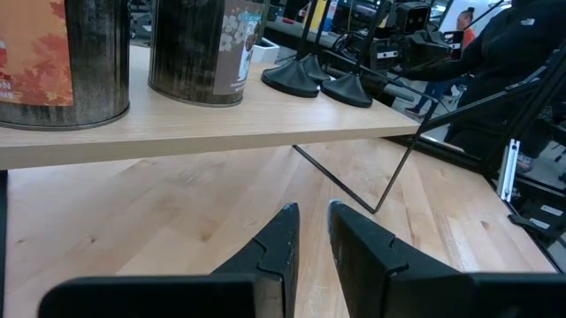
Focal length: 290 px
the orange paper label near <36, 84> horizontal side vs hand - left
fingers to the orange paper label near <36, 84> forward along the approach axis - 31 mm
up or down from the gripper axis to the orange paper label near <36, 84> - up
